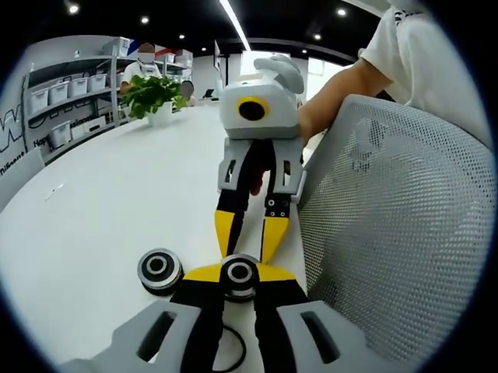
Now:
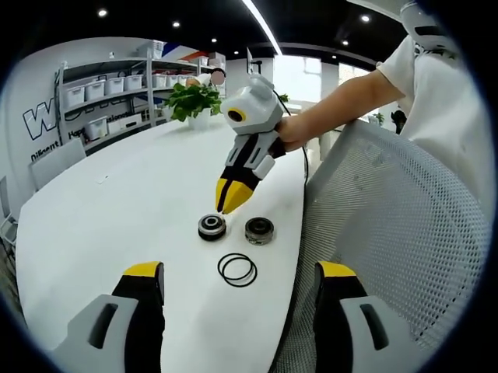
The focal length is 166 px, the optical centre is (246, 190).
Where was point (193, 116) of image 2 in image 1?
[152, 111]
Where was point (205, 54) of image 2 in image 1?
[171, 50]
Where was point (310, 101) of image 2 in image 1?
hidden
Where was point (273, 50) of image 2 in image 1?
[242, 46]
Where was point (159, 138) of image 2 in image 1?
[118, 139]
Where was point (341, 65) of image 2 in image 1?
[310, 60]
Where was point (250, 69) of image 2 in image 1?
[217, 63]
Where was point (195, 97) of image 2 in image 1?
[154, 89]
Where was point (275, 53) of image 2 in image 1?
[244, 48]
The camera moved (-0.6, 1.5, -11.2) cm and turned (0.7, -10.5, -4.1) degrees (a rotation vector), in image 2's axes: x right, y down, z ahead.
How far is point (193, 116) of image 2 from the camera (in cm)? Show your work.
Same point in image 1: (152, 111)
Lens distortion: too large to triangulate
Estimated depth ≈ 83.8 cm
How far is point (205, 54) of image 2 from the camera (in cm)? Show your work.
Same point in image 1: (171, 50)
Lens distortion: too large to triangulate
Estimated depth ≈ 309.7 cm
